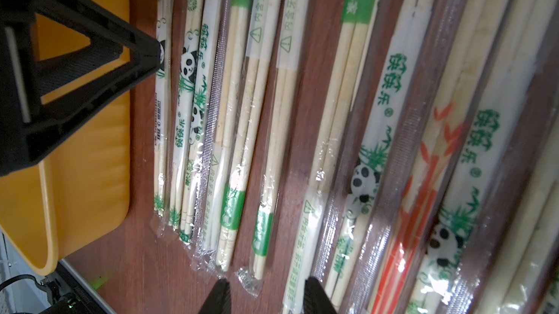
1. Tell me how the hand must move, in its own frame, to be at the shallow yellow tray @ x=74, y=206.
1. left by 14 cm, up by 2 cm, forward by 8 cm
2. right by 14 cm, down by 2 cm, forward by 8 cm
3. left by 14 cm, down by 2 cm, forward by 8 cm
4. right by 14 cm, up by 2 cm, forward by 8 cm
3. left by 14 cm, down by 2 cm, forward by 8 cm
